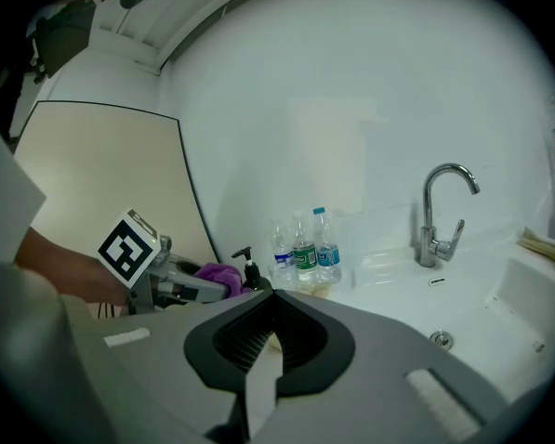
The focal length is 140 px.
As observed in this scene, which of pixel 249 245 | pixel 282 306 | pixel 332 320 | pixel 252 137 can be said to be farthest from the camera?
pixel 249 245

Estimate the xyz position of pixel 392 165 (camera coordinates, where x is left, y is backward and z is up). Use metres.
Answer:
(-0.340, -0.330, 0.168)

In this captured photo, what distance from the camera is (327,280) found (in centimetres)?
38.0

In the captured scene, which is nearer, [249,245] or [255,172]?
[255,172]

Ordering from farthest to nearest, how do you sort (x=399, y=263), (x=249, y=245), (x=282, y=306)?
(x=249, y=245)
(x=399, y=263)
(x=282, y=306)

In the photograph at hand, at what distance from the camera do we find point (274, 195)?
50.8 centimetres

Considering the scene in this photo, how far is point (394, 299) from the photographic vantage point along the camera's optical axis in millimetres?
269

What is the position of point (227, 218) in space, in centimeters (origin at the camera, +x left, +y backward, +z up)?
(23.2, -62.9, 1.5)

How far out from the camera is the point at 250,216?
1.868ft

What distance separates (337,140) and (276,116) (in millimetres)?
245

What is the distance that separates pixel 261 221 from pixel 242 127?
15.94 inches

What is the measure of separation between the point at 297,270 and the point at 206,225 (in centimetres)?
54.7

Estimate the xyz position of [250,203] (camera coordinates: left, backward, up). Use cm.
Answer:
(10.9, -56.0, 7.3)

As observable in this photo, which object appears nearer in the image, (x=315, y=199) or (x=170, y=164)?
(x=315, y=199)

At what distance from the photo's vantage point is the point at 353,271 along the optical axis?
15.16 inches

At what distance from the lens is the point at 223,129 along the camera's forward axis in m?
0.562

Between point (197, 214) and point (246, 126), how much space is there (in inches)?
19.41

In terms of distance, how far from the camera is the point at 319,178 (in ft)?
1.421

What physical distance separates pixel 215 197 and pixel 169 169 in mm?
322

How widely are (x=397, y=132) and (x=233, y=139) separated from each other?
0.606m

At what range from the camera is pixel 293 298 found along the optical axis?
88mm

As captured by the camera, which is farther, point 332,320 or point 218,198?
point 218,198

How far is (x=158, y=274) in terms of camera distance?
0.452ft
